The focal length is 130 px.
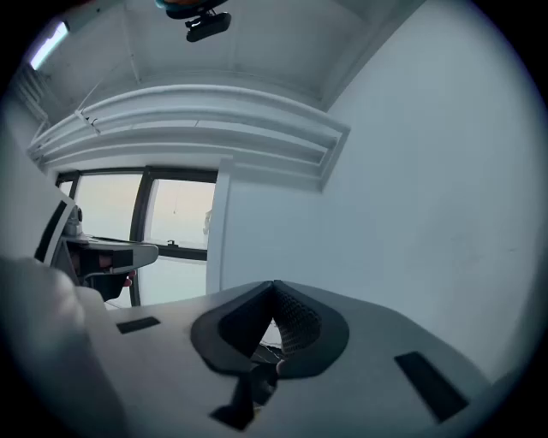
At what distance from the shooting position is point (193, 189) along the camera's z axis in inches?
48.13

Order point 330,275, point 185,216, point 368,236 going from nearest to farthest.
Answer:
point 368,236, point 330,275, point 185,216

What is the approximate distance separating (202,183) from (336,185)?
1.339 metres

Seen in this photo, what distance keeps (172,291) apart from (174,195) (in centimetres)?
100.3

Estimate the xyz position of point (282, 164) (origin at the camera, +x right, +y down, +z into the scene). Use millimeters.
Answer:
(82, -544, 1228)

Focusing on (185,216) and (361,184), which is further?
(185,216)

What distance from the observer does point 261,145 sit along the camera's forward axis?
3.902 feet

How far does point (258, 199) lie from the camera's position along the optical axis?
3.656 ft

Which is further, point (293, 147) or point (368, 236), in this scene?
point (293, 147)

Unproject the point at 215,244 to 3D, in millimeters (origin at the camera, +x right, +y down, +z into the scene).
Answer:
(-454, 197, 937)

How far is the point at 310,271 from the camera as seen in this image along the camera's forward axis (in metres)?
1.126

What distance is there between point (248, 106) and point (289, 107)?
1.326 feet

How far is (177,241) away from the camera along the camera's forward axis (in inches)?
44.76

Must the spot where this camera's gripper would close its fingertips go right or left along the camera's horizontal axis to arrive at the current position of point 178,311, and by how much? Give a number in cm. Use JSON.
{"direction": "left", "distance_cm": 4.4}

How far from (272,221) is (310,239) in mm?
398

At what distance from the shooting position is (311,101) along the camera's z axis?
1.292 m

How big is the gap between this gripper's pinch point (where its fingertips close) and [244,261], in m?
0.979

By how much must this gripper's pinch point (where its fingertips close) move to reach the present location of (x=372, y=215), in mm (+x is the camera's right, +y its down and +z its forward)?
(628, -77, 593)

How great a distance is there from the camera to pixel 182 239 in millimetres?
1154

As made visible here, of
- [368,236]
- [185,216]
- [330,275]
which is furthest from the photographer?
[185,216]

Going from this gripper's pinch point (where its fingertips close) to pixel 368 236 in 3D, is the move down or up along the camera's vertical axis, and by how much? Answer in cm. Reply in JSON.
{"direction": "down", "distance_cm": 6.0}

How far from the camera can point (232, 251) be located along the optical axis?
1000 millimetres

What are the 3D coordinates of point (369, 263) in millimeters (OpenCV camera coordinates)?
(602, 279, 679)

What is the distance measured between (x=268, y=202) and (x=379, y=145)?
0.948 meters

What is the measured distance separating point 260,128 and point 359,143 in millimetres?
867

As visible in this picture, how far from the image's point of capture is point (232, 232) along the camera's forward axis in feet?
3.349
